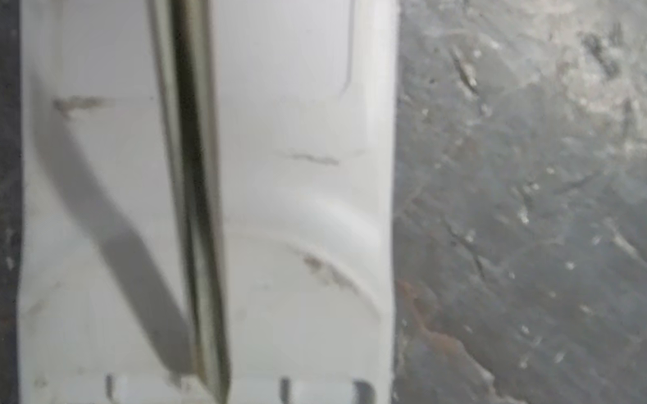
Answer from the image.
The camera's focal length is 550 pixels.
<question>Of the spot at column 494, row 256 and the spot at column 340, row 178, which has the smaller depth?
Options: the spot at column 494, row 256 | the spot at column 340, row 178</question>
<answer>the spot at column 340, row 178</answer>
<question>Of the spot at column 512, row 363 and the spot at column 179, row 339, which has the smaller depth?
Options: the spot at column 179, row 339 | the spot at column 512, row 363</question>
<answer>the spot at column 179, row 339</answer>
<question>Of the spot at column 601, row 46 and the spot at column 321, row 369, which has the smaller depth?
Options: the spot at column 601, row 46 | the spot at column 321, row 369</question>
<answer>the spot at column 321, row 369</answer>
